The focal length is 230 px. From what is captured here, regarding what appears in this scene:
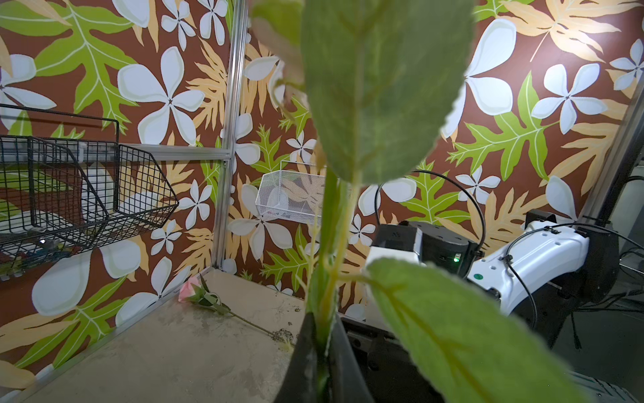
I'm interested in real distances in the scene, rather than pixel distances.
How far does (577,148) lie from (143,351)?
1083 millimetres

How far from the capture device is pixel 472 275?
0.29 meters

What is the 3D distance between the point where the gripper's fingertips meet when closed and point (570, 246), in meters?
0.38

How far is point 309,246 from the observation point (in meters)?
0.77

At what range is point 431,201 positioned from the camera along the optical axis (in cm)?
64.2

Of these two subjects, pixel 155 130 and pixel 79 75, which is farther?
pixel 155 130

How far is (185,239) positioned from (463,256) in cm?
73.3

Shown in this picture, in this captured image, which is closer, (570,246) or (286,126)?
(570,246)

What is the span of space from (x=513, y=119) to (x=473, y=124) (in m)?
0.09

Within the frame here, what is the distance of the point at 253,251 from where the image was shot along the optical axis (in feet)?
2.74

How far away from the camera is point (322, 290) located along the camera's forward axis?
8.4cm

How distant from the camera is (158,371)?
17.64 inches

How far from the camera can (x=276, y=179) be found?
742mm

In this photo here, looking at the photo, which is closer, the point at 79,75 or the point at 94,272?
the point at 79,75

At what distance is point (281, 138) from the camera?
730 mm

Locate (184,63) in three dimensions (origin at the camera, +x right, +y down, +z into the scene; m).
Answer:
(-0.335, -0.313, 0.554)

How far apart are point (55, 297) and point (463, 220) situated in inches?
36.13

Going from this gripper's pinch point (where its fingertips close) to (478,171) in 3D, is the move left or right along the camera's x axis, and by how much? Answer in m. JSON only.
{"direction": "right", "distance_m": 0.421}

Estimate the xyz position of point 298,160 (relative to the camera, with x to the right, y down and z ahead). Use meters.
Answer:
(-0.072, -0.117, 0.727)

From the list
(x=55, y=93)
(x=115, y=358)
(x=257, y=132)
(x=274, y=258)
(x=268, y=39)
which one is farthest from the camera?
(x=274, y=258)

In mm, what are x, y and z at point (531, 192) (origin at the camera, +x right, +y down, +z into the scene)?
(543, -15, 578)

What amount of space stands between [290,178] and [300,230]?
6.64 inches

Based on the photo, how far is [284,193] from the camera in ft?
2.49

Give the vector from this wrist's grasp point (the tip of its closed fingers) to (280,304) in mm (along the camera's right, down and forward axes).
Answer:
(-123, 255, 603)

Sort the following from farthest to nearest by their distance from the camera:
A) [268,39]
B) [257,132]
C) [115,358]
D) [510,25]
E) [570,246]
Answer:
[257,132] > [510,25] > [115,358] > [570,246] > [268,39]

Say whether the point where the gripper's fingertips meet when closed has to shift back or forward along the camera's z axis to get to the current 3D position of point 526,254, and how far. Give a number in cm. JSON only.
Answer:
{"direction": "forward", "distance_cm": 20.9}

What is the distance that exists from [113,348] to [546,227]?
82.2 cm
